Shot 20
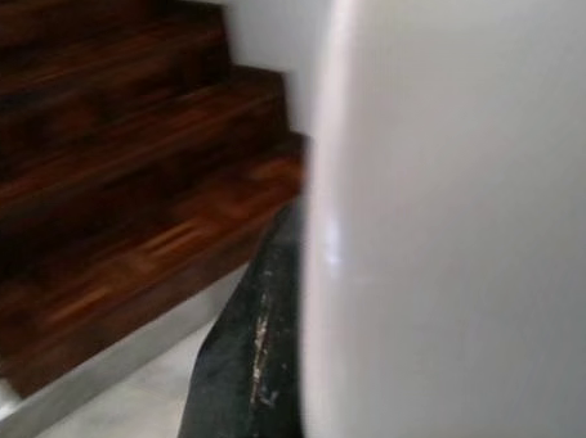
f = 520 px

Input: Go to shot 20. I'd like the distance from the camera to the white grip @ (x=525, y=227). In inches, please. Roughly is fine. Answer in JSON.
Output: {"answer_in": 2}
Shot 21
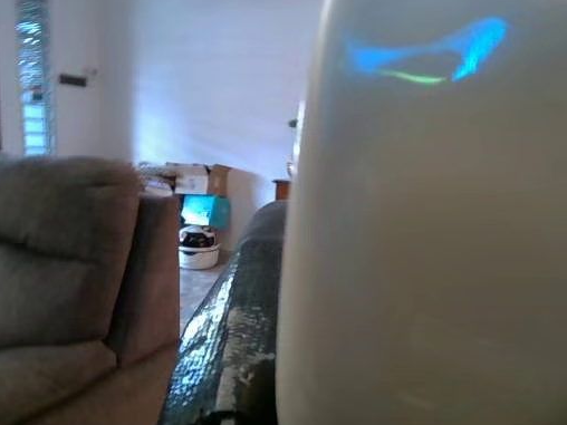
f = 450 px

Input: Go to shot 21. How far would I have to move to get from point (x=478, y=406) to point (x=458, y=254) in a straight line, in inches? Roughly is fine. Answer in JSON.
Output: {"answer_in": 1}
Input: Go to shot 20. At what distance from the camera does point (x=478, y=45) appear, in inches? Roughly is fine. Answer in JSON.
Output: {"answer_in": 2}
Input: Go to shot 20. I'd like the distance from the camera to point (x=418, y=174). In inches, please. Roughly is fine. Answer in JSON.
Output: {"answer_in": 2}
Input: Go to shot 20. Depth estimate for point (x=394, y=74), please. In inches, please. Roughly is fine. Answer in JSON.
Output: {"answer_in": 2}
